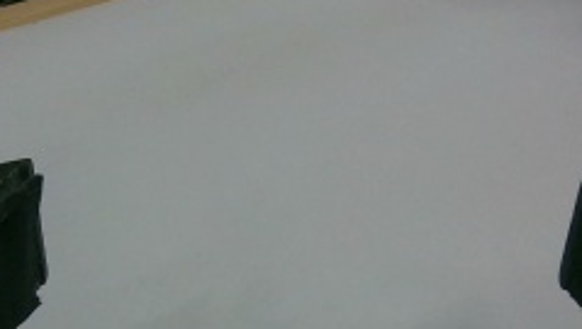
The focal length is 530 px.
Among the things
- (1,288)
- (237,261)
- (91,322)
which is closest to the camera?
(1,288)

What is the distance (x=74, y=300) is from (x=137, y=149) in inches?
3.57

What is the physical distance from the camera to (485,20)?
1.191ft

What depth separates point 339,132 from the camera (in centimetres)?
27.4

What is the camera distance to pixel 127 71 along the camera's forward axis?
32.3 centimetres

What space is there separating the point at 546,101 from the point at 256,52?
16.9cm

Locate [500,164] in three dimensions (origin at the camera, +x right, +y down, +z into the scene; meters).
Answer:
(0.097, 0.000, 0.254)

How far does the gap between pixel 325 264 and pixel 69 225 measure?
113 mm

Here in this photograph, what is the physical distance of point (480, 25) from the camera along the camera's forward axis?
0.359 metres

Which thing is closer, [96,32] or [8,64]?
[8,64]

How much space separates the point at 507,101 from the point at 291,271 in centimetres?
16.3

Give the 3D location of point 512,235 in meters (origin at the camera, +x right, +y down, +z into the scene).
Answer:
(0.090, 0.029, 0.222)

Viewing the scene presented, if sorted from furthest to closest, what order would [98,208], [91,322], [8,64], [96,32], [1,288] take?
[96,32]
[8,64]
[98,208]
[91,322]
[1,288]

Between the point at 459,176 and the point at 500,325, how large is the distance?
7.7 centimetres

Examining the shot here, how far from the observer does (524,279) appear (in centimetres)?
20.6

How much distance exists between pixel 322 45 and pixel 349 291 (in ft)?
0.620

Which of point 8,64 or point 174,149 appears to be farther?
point 8,64

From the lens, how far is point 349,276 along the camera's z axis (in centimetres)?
20.7

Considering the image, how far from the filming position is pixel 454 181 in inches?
9.69

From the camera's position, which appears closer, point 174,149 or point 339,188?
point 339,188

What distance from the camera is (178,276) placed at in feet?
0.678

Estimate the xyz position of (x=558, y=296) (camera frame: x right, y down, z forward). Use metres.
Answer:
(0.098, 0.048, 0.200)

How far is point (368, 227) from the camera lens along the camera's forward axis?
22.5 cm
